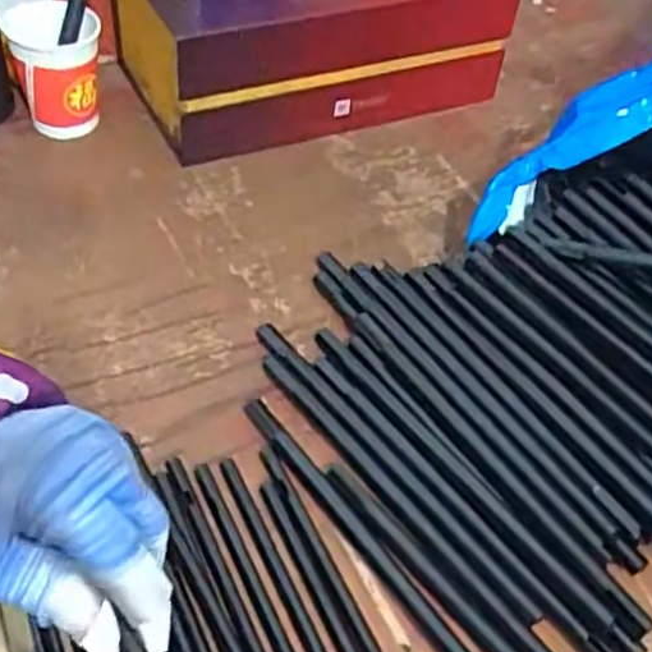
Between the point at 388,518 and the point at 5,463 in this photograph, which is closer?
the point at 5,463

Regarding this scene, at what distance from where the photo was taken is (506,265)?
1.642 feet

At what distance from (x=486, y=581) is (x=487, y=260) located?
0.195 metres

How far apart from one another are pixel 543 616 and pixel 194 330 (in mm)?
257

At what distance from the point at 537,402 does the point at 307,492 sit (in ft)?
0.463

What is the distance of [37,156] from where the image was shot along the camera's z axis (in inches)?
24.81

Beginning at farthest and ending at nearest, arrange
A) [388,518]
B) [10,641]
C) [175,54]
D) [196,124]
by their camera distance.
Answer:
[10,641], [196,124], [175,54], [388,518]

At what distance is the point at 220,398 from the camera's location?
47.8 cm

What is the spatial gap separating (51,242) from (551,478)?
1.181 feet

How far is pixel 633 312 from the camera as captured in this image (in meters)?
0.486

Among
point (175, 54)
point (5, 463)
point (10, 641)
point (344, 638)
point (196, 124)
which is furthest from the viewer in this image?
point (10, 641)

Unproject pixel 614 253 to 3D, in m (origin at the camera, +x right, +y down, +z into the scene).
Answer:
(0.174, -0.044, 0.497)

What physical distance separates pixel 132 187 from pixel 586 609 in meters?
0.422

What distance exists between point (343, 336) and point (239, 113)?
0.210 meters

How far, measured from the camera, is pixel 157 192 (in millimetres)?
602

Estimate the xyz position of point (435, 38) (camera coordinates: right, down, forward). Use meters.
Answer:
(0.089, -0.234, 0.661)

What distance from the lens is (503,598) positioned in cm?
40.2

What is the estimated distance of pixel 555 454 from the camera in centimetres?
44.7

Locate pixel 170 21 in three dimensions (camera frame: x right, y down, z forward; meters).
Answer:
(-0.109, -0.213, 0.559)

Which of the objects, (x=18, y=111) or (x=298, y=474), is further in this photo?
(x=18, y=111)

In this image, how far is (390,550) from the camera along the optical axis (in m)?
0.418

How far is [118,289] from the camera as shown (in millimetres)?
528

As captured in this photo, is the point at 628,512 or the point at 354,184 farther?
the point at 354,184
